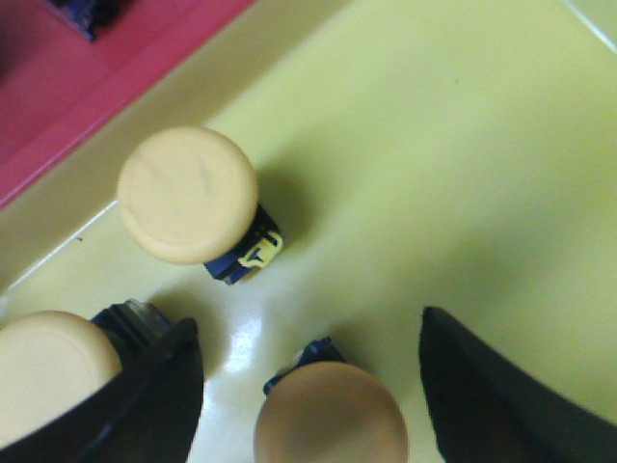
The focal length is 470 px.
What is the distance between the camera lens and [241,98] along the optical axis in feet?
0.69

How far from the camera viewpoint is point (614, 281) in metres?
0.19

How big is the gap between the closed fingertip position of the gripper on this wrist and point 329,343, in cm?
6.5

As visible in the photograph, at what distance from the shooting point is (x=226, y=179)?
0.424 feet

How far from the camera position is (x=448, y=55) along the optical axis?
210 mm

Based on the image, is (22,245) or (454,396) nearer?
(454,396)

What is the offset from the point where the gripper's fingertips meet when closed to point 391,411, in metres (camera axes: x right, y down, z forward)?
(0.020, 0.019, 0.012)

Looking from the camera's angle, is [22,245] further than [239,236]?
Yes

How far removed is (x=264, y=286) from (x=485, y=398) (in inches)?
5.04

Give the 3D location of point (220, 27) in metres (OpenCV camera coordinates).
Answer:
(-0.033, -0.075, 0.185)

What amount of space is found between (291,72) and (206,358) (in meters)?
0.13

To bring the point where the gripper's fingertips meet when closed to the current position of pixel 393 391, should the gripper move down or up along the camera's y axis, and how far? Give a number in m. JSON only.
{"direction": "down", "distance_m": 0.035}

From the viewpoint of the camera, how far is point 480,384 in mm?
81

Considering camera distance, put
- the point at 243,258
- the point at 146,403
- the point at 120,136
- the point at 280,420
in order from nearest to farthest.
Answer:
1. the point at 146,403
2. the point at 280,420
3. the point at 243,258
4. the point at 120,136

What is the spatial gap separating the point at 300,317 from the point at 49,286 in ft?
0.35

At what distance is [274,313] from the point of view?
19.6 cm

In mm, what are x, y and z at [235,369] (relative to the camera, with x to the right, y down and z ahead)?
(-28, 60, 193)

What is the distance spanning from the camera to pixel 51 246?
0.20 meters

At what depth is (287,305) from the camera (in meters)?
0.20

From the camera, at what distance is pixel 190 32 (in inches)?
7.24

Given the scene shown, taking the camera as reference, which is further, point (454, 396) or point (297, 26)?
point (297, 26)

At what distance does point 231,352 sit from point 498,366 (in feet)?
0.42

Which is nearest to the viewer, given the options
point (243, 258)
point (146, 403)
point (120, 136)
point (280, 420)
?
point (146, 403)

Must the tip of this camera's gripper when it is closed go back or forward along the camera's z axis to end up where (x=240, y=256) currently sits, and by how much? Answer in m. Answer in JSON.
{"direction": "forward", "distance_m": 0.048}

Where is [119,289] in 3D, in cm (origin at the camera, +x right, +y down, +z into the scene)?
(-7.9, 2.9, 20.1)

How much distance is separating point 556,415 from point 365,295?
12.5cm

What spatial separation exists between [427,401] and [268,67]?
156 millimetres
